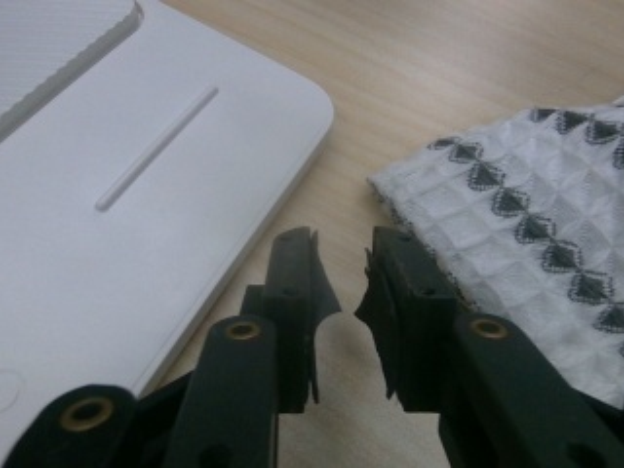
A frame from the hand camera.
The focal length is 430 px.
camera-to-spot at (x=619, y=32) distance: 21 centimeters
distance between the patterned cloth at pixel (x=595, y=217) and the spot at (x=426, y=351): 8 centimeters
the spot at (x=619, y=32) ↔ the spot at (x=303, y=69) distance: 16 centimeters
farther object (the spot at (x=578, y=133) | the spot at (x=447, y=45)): The spot at (x=447, y=45)
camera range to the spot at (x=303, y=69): 17 centimeters
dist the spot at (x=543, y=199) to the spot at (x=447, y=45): 10 centimeters
